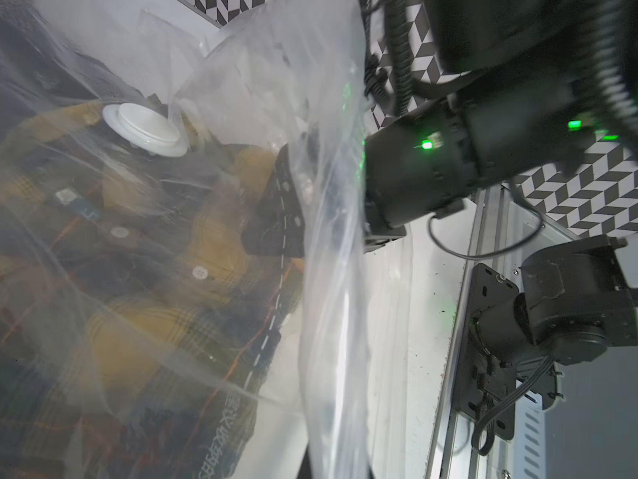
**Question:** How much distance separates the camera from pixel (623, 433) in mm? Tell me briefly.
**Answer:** Pixel (623, 433) lies at roughly 327mm from the camera.

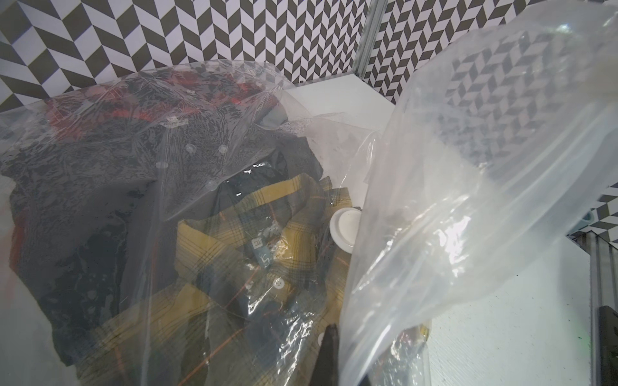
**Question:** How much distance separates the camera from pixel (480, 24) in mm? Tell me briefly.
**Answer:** Pixel (480, 24) lies at roughly 445mm from the camera.

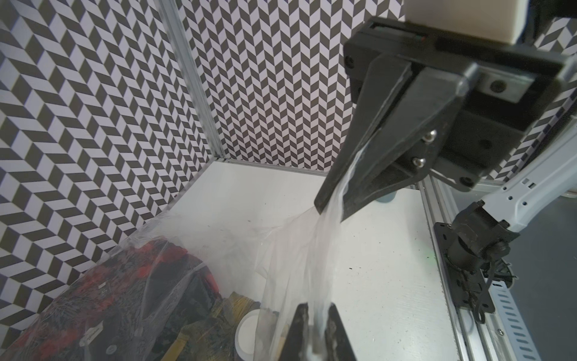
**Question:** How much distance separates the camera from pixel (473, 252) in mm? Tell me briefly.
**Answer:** Pixel (473, 252) lies at roughly 364mm from the camera.

